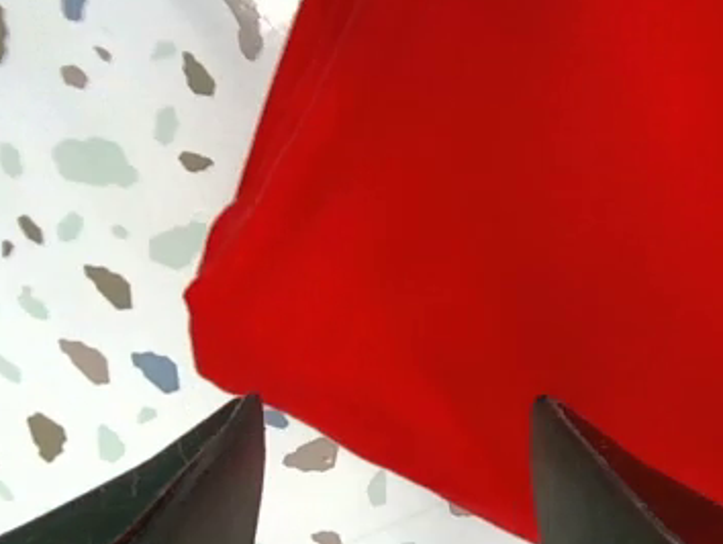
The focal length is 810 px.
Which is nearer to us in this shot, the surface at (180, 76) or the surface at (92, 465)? It looks like the surface at (180, 76) is nearer.
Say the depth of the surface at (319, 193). About 19.8 centimeters.
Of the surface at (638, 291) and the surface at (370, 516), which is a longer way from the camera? Looks like the surface at (370, 516).
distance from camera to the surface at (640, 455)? That's 20.2 centimeters.
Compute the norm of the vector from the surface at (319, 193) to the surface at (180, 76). ~7.0 centimeters
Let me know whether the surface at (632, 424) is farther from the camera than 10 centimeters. Yes.
